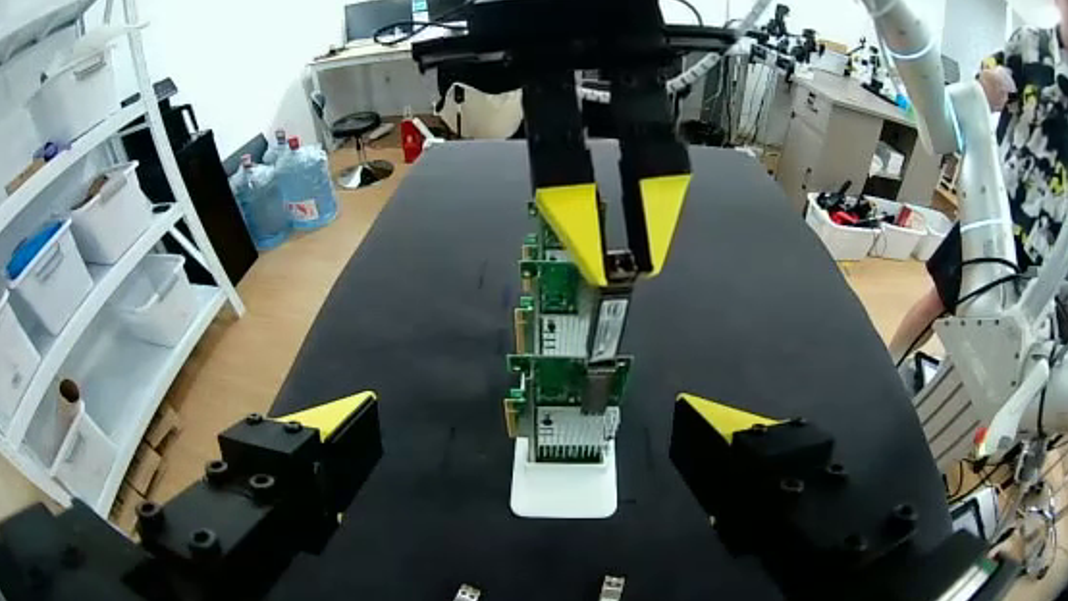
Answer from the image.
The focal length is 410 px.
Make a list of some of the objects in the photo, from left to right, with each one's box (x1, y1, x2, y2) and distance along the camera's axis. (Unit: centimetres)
- clear water bottle: [229, 154, 291, 250], 163.0 cm
- clear water bottle: [278, 137, 337, 231], 182.4 cm
- black stool: [330, 112, 393, 189], 232.8 cm
- white plastic stand: [511, 437, 617, 518], 27.0 cm
- white storage bin: [806, 193, 879, 262], 150.1 cm

